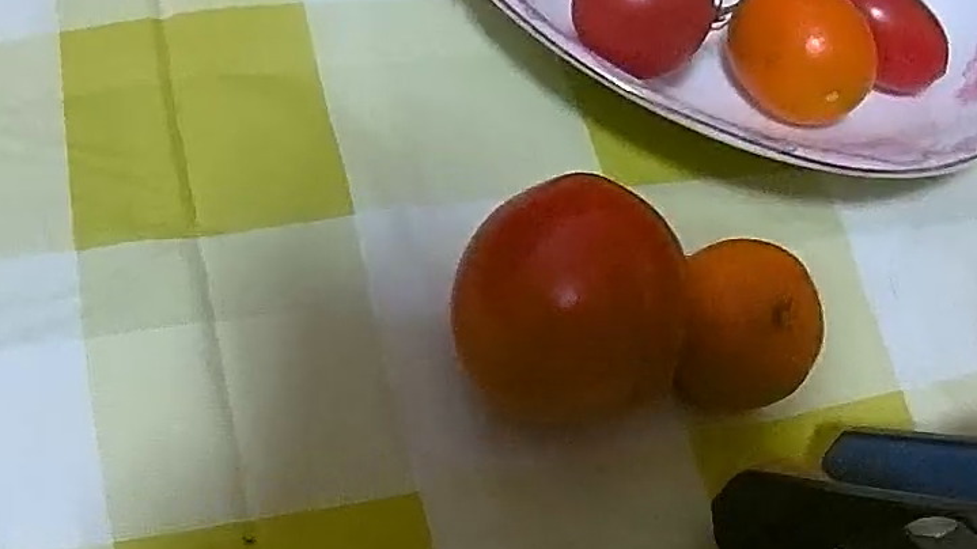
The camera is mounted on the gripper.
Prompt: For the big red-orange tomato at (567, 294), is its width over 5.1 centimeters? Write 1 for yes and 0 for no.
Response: 0

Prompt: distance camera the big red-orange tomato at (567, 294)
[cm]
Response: 16.1

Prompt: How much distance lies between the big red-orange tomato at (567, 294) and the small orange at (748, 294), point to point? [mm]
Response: 41

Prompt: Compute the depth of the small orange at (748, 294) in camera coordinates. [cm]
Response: 17.8

